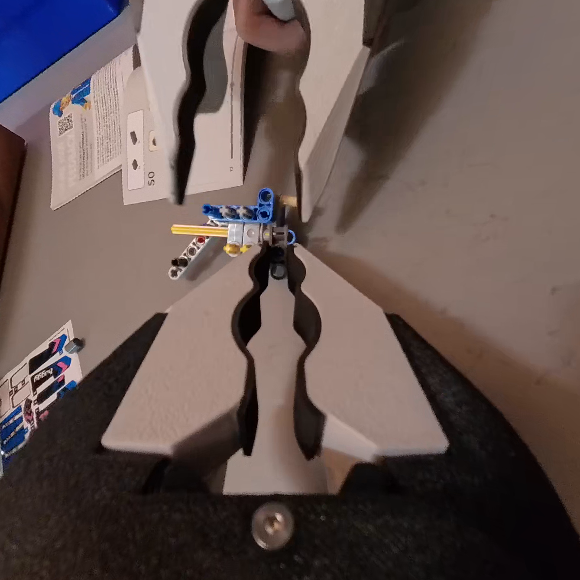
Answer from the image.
[request] What's the 3D distance the spot at pixel (x=174, y=367) to the spot at pixel (x=155, y=62) (mm)? Use a full sentence.
[reply] The 3D distance between the spot at pixel (x=174, y=367) and the spot at pixel (x=155, y=62) comes to 120 mm.
[request] Camera distance of the spot at pixel (x=437, y=280) (mm)? Use a full sentence.
[reply] As far as I can tell, the spot at pixel (x=437, y=280) is 145 mm from the camera.
[request] How far is the spot at pixel (x=11, y=381) beyond the spot at pixel (x=174, y=367) as seen from the camera (mm)? Use a full sentence.
[reply] Subtracting the depth of the spot at pixel (x=174, y=367) from that of the spot at pixel (x=11, y=381) gives 162 mm.
[request] how far past the spot at pixel (x=435, y=259) is the spot at pixel (x=290, y=168), depth-wise
Measure in mm. Use a full sentence.
[reply] Relative to the camera, the spot at pixel (x=290, y=168) is deeper than the spot at pixel (x=435, y=259) by 48 mm.
[request] I need to know: is the spot at pixel (x=155, y=62) over 60 mm from the camera? Write 1 for yes and 0 for no.
[reply] 1
[request] distance camera the spot at pixel (x=90, y=23)
Measure in mm. Use a full sentence.
[reply] As far as I can tell, the spot at pixel (x=90, y=23) is 358 mm from the camera.
[request] How far from the spot at pixel (x=435, y=259) is the spot at pixel (x=90, y=23) (mm)? Use a full sentence.
[reply] Between the spot at pixel (x=90, y=23) and the spot at pixel (x=435, y=259), the distance is 438 mm.
